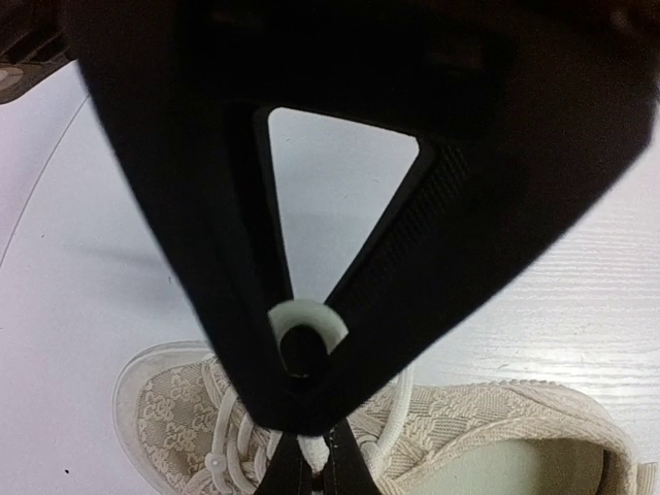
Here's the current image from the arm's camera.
Need the left-right offset of the shoe seen at [507, 437] wrt the fingertips.
Right: 5.5 centimeters.
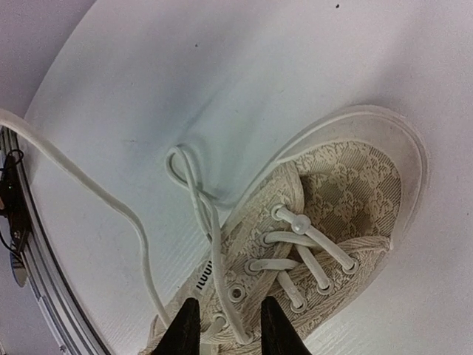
Need the left-right offset of the shoe seen at [338, 203] wrt the fingertips.
Right: 5.8 centimeters.
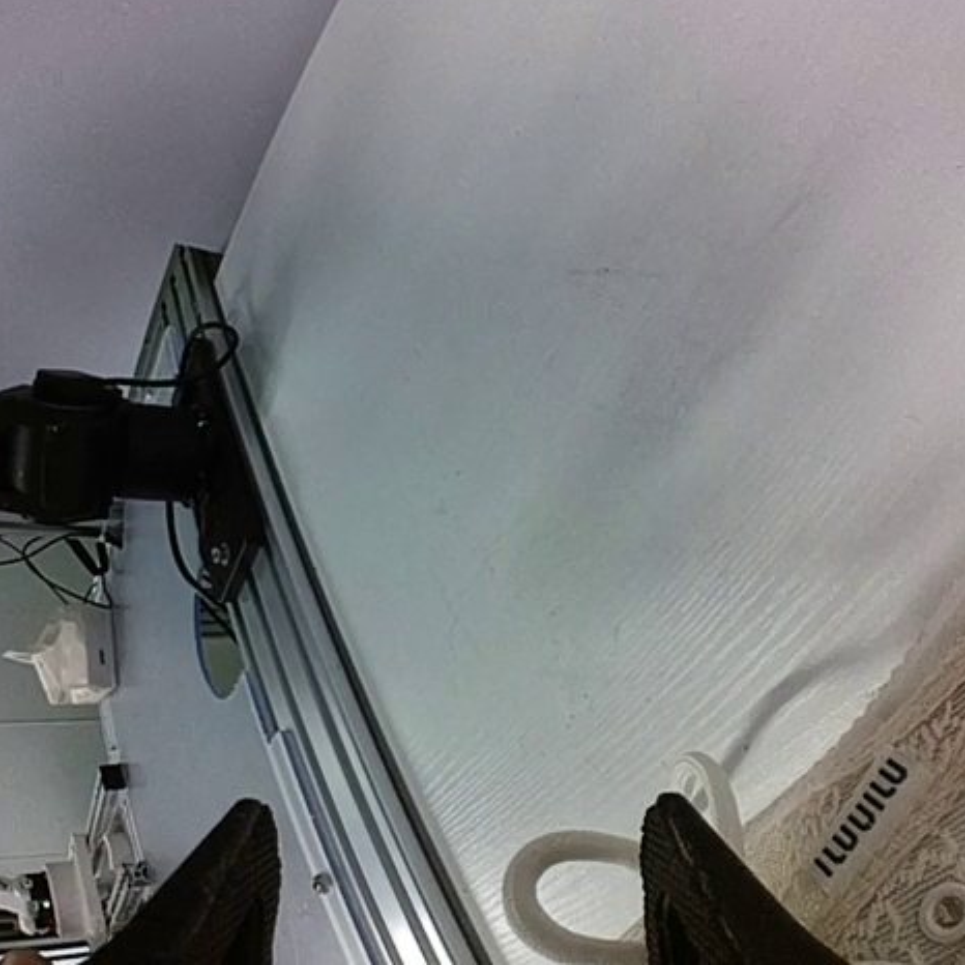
Need the left-right offset of the shoe seen at [961, 831] wrt the fingertips.
Right: 7.1 centimeters.
